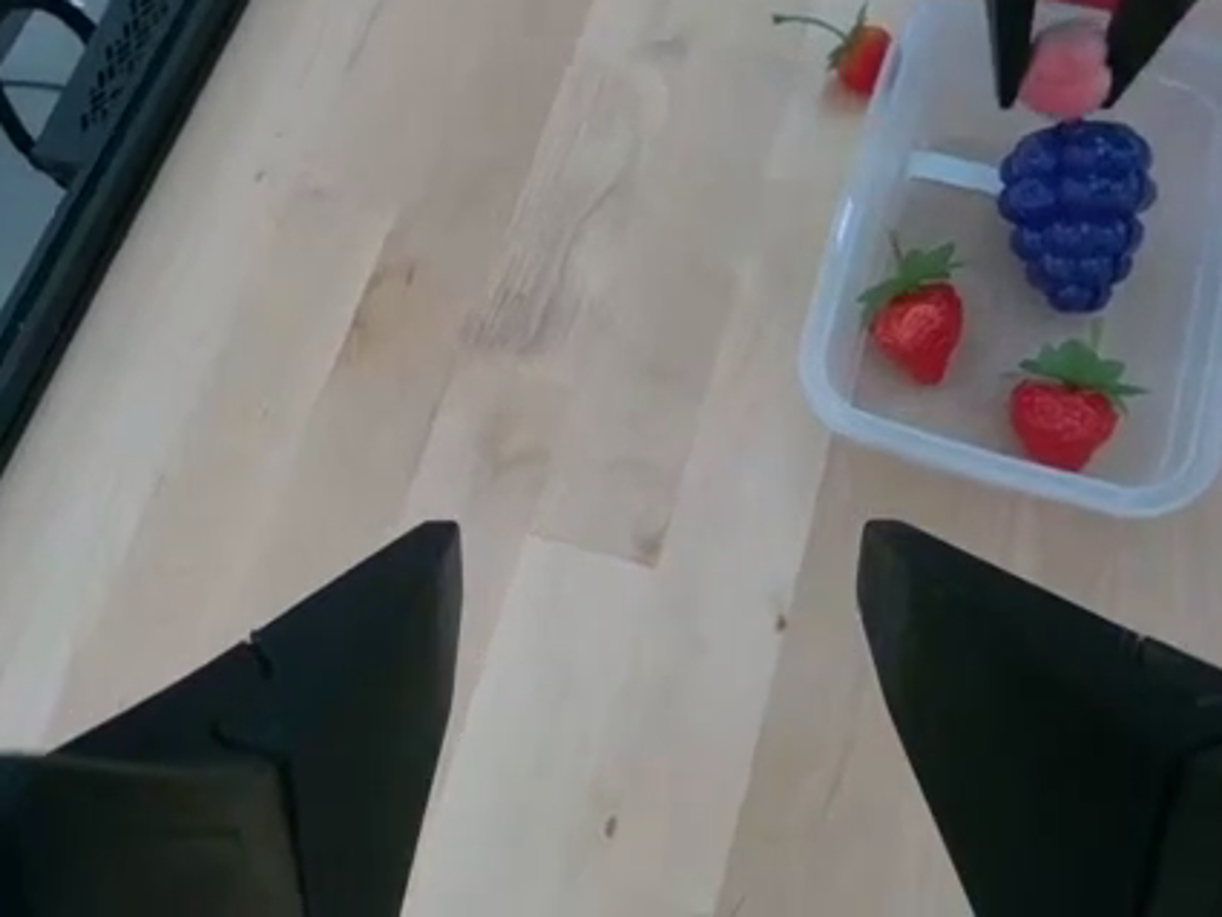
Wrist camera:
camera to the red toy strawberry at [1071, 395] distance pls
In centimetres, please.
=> Somewhere near 29.8 centimetres.
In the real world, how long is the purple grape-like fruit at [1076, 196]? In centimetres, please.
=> It's about 6.3 centimetres long.
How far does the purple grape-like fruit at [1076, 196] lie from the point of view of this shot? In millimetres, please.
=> The depth is 304 millimetres.
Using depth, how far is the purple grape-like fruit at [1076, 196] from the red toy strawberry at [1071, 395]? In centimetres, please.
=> About 6.6 centimetres.
